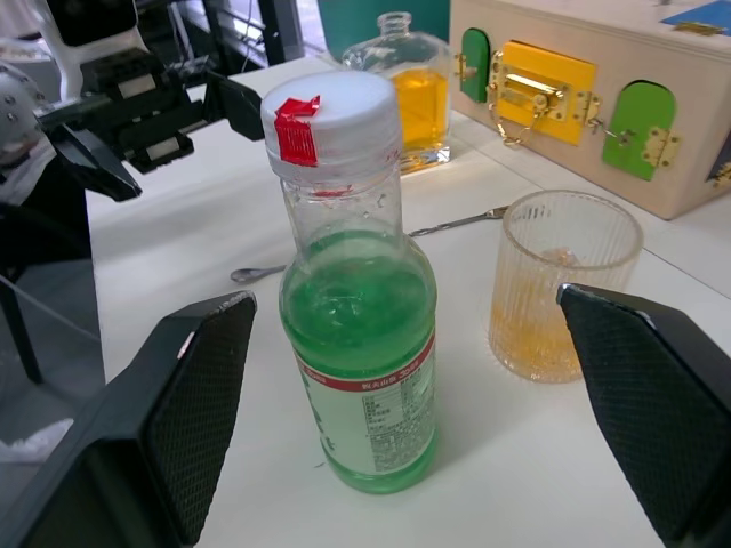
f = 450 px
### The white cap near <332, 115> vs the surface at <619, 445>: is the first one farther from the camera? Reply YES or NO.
YES

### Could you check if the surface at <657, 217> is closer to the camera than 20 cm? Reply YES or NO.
NO

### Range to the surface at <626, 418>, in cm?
7.8 cm

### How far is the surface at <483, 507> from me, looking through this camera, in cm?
21.9 cm

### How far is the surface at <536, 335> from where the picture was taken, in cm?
24.5 cm

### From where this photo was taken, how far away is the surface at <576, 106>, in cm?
39.1 cm

